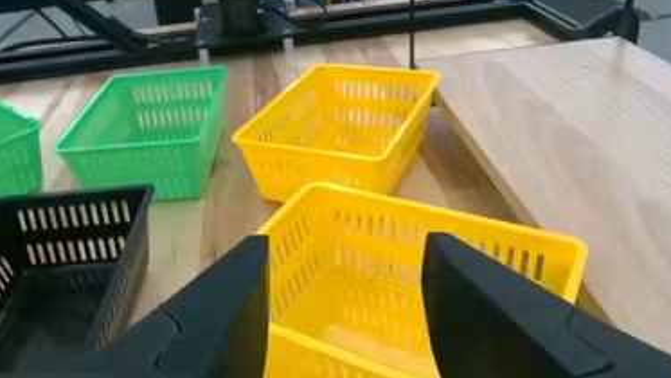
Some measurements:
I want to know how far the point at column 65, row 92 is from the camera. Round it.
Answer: It's 0.67 meters away.
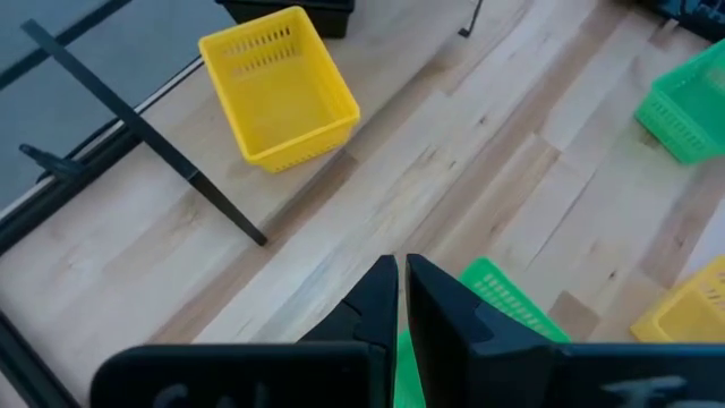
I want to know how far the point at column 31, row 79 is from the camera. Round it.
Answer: It's 1.48 meters away.
